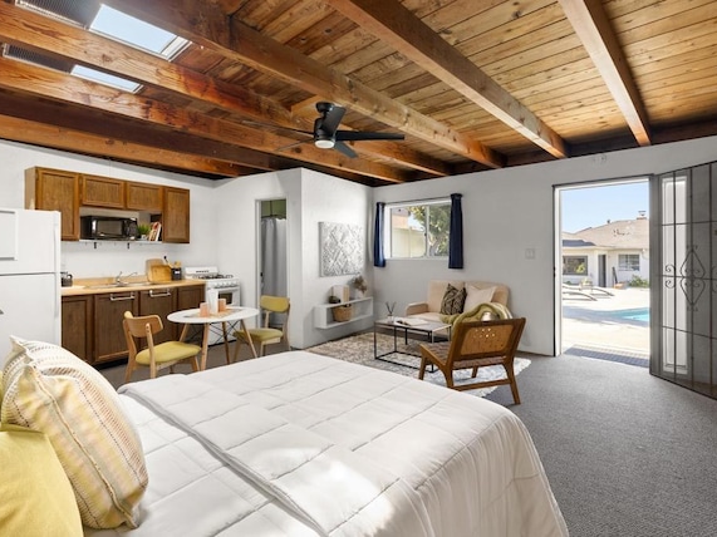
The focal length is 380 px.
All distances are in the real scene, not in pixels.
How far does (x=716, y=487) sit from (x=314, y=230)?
14.7ft

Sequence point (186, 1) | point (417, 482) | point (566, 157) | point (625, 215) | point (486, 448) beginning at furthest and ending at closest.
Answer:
point (625, 215), point (566, 157), point (186, 1), point (486, 448), point (417, 482)

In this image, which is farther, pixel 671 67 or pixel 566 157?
pixel 566 157

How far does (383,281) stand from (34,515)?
5768 millimetres

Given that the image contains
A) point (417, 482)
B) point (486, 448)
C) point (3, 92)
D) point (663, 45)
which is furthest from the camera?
point (3, 92)

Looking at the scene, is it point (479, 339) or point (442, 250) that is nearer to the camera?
point (479, 339)

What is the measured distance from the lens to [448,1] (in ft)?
6.50

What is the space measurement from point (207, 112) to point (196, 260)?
2802 mm

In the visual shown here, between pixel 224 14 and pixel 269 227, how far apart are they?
177 inches

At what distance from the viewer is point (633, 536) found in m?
1.63

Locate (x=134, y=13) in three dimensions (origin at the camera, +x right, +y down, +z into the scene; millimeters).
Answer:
(-1041, -1193, 1804)

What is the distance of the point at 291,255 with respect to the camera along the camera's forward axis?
17.1 feet

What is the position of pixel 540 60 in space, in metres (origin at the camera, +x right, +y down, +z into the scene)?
(1.26, -1.44, 2.58)

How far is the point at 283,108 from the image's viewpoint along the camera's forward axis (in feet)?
10.9

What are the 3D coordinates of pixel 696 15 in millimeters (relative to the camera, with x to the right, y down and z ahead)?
(1903, -1424, 2069)

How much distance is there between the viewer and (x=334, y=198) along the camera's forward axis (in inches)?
221

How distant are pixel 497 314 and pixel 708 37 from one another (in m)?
2.56

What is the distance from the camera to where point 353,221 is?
6.01m

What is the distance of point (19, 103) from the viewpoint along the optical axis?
3.35 metres

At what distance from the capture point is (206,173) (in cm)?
591

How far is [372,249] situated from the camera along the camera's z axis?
6.40 meters

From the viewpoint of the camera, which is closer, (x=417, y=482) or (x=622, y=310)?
(x=417, y=482)

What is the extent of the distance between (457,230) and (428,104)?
2379 millimetres
